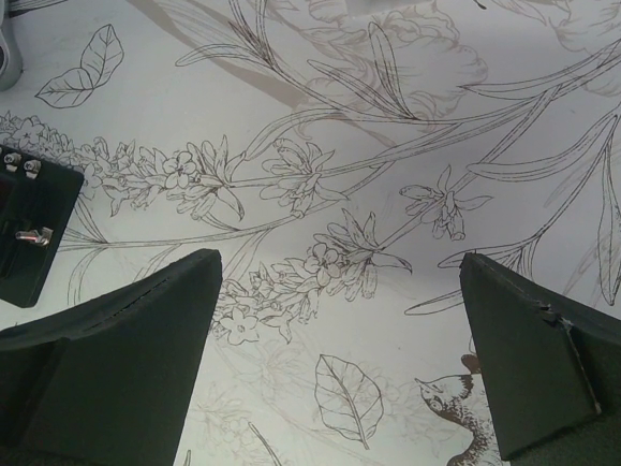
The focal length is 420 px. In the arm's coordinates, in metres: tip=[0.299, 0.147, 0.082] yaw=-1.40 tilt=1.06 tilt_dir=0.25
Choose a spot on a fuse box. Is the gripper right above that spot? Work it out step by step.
Fuse box: at (32, 224)
Spot straight below the gripper: (356, 269)
Gap right in the picture ≈ -0.192 m
Gap up in the picture ≈ 0.026 m
Picture right, in the arm's axes = (cos(yaw), sin(yaw)) = (cos(-1.40), sin(-1.40)) = (0.170, -0.985)
Picture up, in the arm's axes = (-sin(yaw), cos(yaw)) = (0.985, 0.170)
Move = gap right × picture right + gap up × picture up = -0.192 × (0.170, -0.985) + 0.026 × (0.985, 0.170) = (-0.007, 0.194) m
New position = tip + move = (0.299, 0.147) + (-0.007, 0.194) = (0.292, 0.341) m
Distance to move = √((-0.007)² + 0.194²) = 0.194 m
Lined up (within 0.02 m)? 0.194 ≥ 0.02, so no
